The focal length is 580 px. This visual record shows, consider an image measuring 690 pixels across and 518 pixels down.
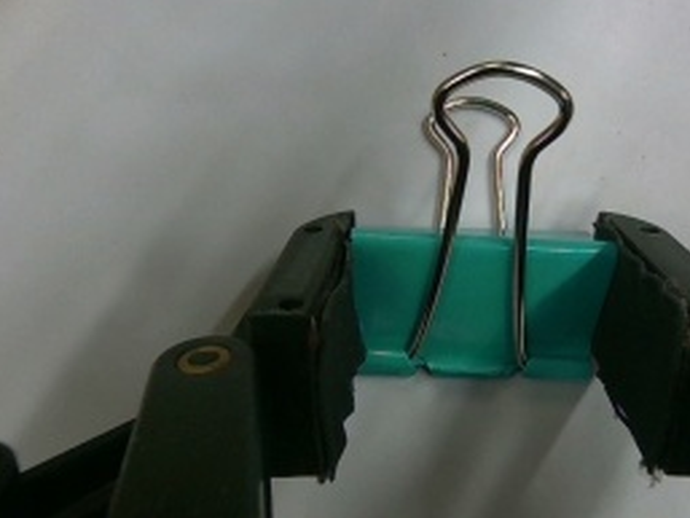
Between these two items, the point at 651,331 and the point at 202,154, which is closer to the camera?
the point at 651,331

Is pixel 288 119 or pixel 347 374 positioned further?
pixel 288 119

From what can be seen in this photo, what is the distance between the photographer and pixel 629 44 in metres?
0.113

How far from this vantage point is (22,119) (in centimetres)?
12.4

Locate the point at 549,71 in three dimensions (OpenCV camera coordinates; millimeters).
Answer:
(42, -39, 114)

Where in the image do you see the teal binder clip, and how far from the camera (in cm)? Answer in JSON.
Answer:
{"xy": [471, 304], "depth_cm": 8.5}

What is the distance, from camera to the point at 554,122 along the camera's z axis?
0.366 feet

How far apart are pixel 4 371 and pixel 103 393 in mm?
19

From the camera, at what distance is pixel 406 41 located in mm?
118

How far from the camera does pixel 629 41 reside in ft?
0.372

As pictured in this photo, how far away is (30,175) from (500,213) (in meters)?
0.092

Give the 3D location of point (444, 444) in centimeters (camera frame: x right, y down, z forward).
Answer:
(1.8, 3.4, 10.6)

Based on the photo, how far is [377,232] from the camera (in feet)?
0.290

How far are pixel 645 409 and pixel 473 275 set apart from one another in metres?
0.029

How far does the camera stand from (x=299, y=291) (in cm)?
7.3

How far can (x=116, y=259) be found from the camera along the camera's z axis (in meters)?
0.118
